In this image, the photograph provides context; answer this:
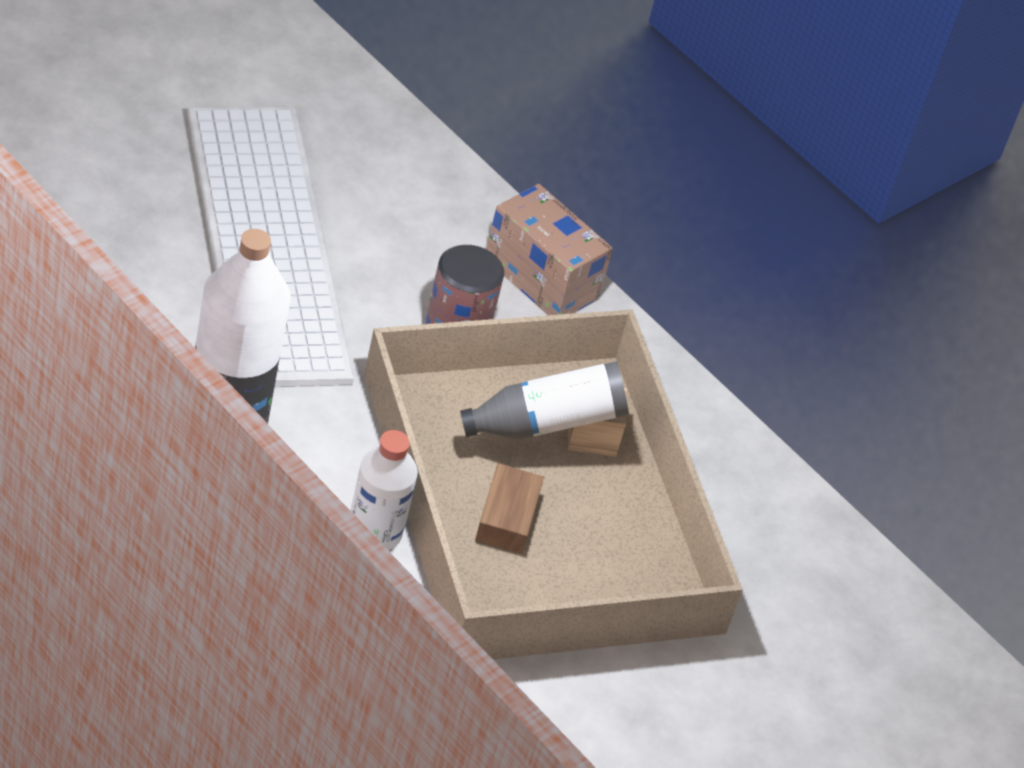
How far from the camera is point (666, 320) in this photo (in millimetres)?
4318

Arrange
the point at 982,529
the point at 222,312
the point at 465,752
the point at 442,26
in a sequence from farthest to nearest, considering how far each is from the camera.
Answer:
the point at 442,26 → the point at 982,529 → the point at 222,312 → the point at 465,752

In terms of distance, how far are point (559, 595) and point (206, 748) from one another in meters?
0.49

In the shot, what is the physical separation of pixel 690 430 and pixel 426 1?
1572 mm

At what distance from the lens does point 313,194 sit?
3443 mm

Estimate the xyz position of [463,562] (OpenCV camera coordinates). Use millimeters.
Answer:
(-51, 187, 3125)

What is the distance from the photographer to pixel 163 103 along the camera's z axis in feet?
11.55

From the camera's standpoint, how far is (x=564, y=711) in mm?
3020

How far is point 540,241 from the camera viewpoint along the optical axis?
3.35m

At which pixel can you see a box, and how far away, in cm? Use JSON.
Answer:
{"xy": [548, 252], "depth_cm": 334.5}

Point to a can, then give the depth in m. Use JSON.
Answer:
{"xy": [465, 285], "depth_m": 3.250}

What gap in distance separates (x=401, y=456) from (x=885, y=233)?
1672 mm

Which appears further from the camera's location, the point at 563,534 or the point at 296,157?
the point at 296,157

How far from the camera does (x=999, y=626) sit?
403.4 centimetres

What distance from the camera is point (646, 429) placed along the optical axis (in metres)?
3.29

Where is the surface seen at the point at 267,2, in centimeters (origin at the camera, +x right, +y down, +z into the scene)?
(-30.2, -47.1, 367.9)

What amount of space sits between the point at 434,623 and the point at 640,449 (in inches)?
36.86

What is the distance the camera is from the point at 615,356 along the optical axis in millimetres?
3365

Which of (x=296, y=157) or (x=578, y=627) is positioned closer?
(x=578, y=627)
